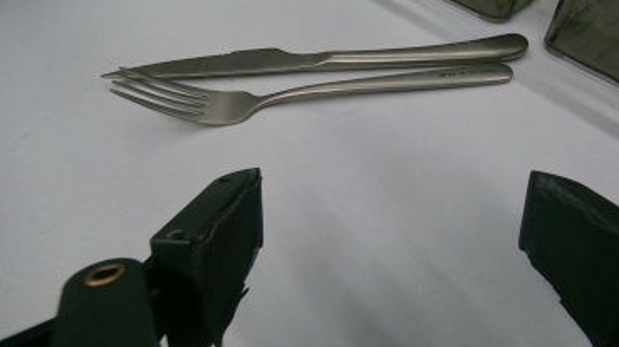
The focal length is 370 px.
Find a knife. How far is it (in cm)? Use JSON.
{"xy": [505, 47], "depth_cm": 19.2}
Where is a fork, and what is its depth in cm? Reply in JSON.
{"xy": [208, 108], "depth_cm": 18.7}
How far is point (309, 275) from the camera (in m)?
0.133
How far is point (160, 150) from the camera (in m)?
0.174
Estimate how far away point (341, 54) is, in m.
0.198
